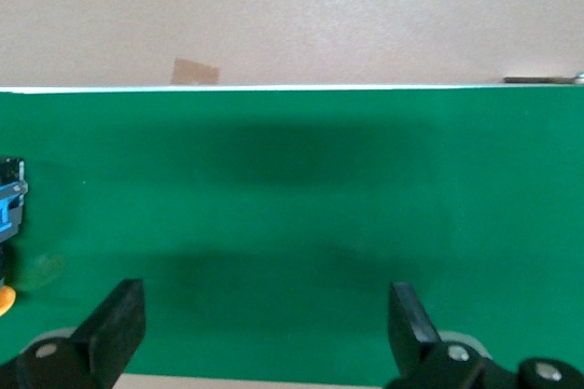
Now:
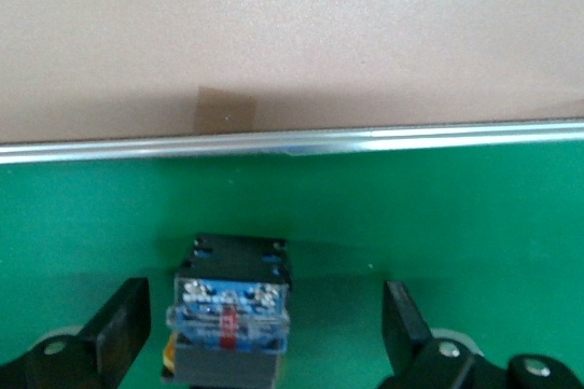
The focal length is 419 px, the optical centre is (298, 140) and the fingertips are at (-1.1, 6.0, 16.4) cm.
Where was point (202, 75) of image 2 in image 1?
[178, 49]
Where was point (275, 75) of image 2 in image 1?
[234, 52]
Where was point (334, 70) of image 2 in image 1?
[281, 49]
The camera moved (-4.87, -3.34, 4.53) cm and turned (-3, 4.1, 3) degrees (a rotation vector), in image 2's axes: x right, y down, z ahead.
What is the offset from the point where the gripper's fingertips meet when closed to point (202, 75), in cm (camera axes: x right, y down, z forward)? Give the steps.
In image 1: (178, 49)
Lens distortion: small
Without the rotation = (178, 49) rotated by (3, -4.1, -3) degrees = (138, 31)
Parallax in x = 138 - 202 = -64 px
Pixels from centre = 138 - 298 = -160 px
Depth = (focal length · move right - pixels from centre · move ahead) / parallax = (419 · (-4.87) - (-160) · 4.53) / (-64) = (-2040.53 - (-724.8)) / (-64) = -1315.73 / (-64) = 20.6 cm
Right of the camera = (x - centre x) · depth / focal length = (202 - 298) · 20.6 / 419 = -4.7 cm
Down from the camera = (y - centre y) · depth / focal length = (75 - 140) · 20.6 / 419 = -3.2 cm
From the fingertips = (right, down, depth) - fingertips = (-4.7, -3.2, 20.6) - (-1.1, 6.0, 16.4) = (-3.6, -9.2, 4.2) cm
Between the fingers? no
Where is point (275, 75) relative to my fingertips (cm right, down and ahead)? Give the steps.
In image 1: (234, 52)
Lens distortion: small
Without the rotation = (234, 52) rotated by (3, -4.1, -3) degrees = (197, 32)
Parallax in x = 197 - 275 = -78 px
Pixels from centre = 197 - 298 = -101 px
Depth = (focal length · move right - pixels from centre · move ahead) / parallax = (419 · (-4.87) - (-101) · 4.53) / (-78) = (-2040.53 - (-457.53)) / (-78) = -1583 / (-78) = 20.3 cm
Right of the camera = (x - centre x) · depth / focal length = (275 - 298) · 20.3 / 419 = -1.1 cm
Down from the camera = (y - centre y) · depth / focal length = (75 - 140) · 20.3 / 419 = -3.1 cm
From the fingertips = (right, down, depth) - fingertips = (-1.1, -3.1, 20.3) - (-1.1, 6.0, 16.4) = (0.0, -9.1, 3.9) cm
Between the fingers? no
